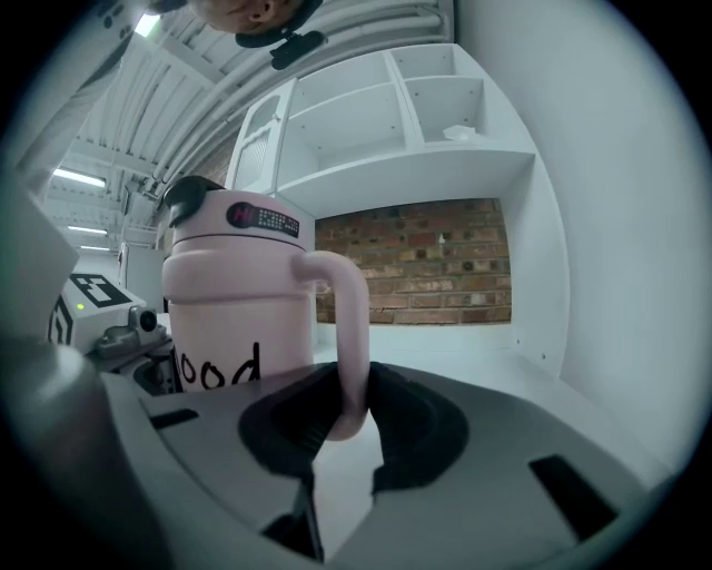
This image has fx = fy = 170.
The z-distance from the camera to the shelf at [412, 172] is 14.1 inches.
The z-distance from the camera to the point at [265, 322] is 3.5 inches.
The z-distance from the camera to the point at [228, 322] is 3.0 inches.
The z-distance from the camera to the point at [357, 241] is 25.9 inches.
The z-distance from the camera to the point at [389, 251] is 24.3 inches.
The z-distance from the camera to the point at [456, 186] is 15.8 inches.
